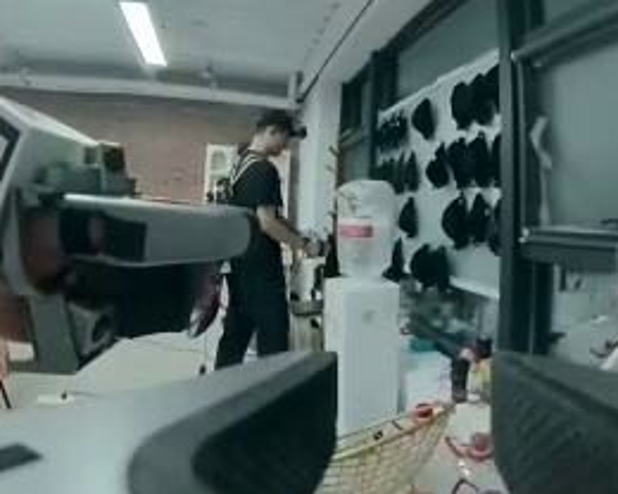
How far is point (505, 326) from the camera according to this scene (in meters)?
1.381

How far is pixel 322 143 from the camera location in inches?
153.13

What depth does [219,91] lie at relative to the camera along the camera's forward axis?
4402 mm

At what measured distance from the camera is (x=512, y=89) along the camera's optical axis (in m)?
1.225

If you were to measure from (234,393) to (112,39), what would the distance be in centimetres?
459.9

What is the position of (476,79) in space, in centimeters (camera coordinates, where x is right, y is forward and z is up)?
(81.5, 151.4, 83.3)

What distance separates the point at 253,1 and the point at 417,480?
3371 millimetres

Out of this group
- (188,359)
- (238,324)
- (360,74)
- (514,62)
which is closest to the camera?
(514,62)

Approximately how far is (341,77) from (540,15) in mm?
2716

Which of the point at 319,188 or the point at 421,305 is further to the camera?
the point at 319,188

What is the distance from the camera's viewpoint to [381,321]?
1.680 meters

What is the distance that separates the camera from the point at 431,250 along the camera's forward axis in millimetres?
2119

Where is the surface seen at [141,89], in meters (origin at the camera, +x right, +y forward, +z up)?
(-2.201, 4.260, 1.874)

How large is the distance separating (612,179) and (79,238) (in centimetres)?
133.2

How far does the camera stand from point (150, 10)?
7.796 feet

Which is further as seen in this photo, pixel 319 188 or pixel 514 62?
pixel 319 188

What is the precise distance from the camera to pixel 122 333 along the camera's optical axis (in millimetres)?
247

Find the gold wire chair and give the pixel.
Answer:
(379, 457)
